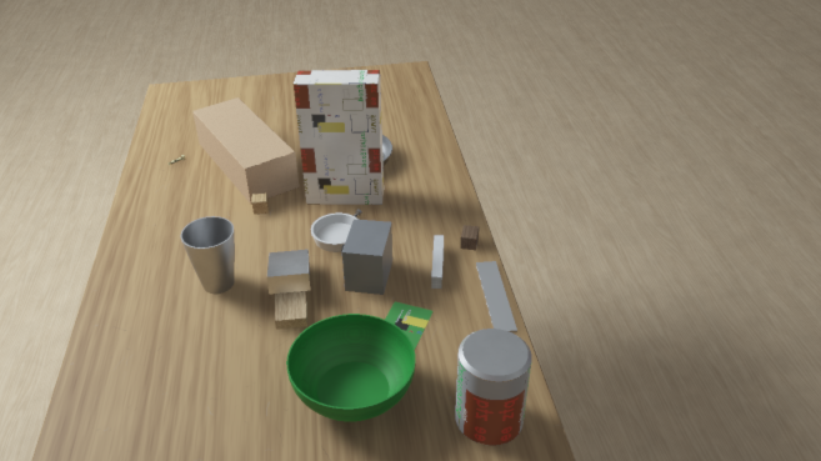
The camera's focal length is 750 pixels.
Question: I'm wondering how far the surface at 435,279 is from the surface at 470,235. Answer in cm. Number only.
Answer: 10.3

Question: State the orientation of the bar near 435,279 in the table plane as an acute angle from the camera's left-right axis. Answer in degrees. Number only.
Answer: 86

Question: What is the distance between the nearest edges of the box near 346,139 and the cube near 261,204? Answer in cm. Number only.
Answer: 6.0

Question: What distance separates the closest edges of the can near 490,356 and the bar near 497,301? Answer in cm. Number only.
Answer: 10.0

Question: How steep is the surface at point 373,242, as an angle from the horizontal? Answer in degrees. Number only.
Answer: 0

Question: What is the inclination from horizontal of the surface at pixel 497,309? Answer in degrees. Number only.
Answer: 0

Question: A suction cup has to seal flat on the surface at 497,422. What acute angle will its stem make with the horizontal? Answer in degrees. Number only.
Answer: 0

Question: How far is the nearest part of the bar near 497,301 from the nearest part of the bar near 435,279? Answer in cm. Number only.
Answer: 4.6

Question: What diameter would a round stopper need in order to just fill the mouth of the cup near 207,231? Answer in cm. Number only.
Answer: 6.7

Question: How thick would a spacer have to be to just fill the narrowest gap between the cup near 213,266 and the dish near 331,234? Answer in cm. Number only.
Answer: 12.4

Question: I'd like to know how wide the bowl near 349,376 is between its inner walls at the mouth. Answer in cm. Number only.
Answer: 14.1

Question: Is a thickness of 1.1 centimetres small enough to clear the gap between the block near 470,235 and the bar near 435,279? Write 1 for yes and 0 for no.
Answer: 1

